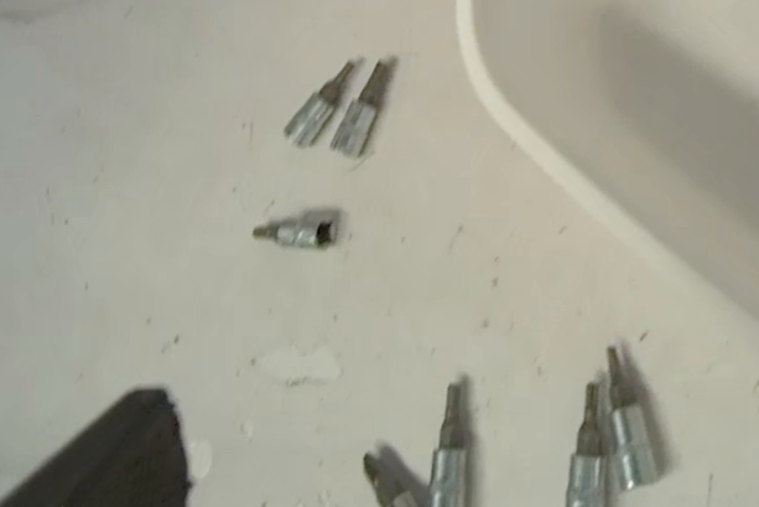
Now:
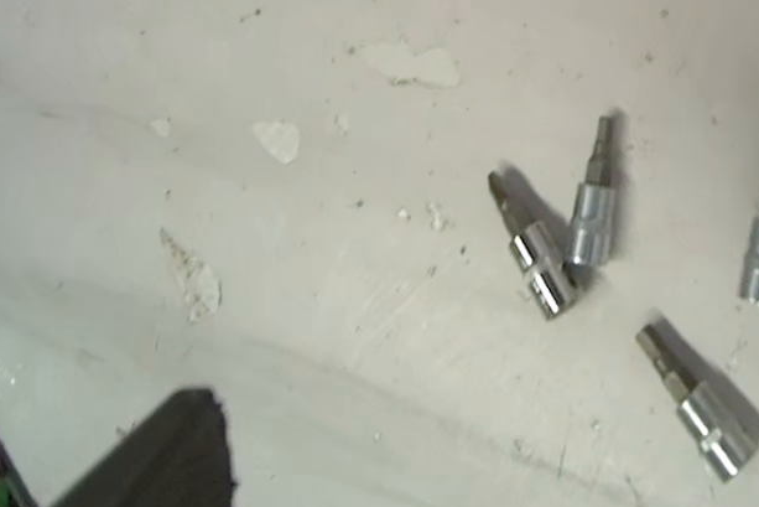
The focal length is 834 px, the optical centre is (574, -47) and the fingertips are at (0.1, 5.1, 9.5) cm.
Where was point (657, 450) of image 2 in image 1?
out of view
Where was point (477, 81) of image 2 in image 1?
[353, 371]
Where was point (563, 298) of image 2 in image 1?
out of view
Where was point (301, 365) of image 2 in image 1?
out of view
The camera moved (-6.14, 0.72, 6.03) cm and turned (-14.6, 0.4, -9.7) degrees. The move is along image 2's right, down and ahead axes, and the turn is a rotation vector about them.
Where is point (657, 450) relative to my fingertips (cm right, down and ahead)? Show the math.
Match in image 1: out of view, so can't triangulate
Depth ≈ 19.8 cm
Right of the camera ≈ 2.0 cm
Down from the camera ≈ 11.0 cm
From the fingertips = (right, down, depth) - fingertips = (2.0, 11.0, 19.8) - (0.1, 5.1, 9.5) = (1.9, 5.9, 10.3) cm
Between the fingers? no
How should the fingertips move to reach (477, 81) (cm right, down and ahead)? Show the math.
Match in image 1: (353, 371)
Lens distortion: small
With the camera's turn undone = (353, 371) rotated by (14.6, -0.4, 9.7) degrees = (320, 93)
Shift in x = 320 - 477 = -157 px
Pixels from centre = 320 - 574 = -254 px
Depth = (focal length × move right - pixels from centre × move ahead) / shift = (834 × (-6.14) - (-254) × 6.03) / (-157) = (-5120.76 - (-1531.62)) / (-157) = -3589.14 / (-157) = 22.9 cm
Right of the camera ≈ -2.7 cm
Down from the camera ≈ 3.3 cm
From the fingertips = (right, down, depth) - fingertips = (-2.7, 3.3, 22.9) - (0.1, 5.1, 9.5) = (-2.8, -1.8, 13.4) cm
Between the fingers? no
